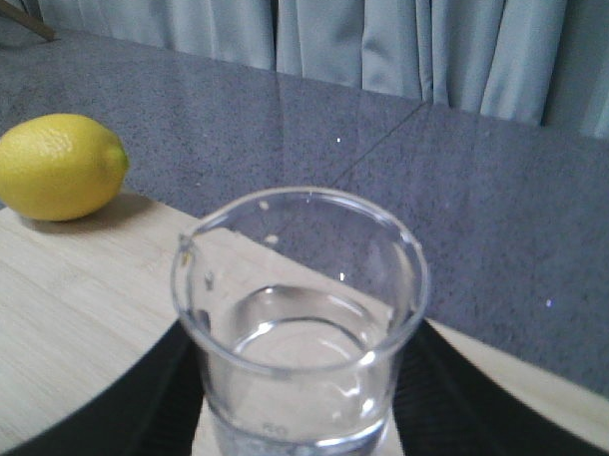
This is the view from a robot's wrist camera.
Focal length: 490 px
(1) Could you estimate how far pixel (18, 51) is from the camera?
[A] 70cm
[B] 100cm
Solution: A
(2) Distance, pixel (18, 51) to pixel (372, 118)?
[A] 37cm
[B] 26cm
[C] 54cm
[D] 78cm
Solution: C
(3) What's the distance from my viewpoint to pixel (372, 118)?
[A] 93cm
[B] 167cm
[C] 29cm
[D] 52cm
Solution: D
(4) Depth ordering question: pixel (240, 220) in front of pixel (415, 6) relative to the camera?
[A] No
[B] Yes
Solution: B
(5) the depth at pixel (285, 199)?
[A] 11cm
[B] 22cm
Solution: A
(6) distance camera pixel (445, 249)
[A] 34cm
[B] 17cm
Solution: A
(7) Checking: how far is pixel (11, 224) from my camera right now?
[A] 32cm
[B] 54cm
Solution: A
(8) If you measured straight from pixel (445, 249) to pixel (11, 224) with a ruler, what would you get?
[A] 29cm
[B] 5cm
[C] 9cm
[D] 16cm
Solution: A
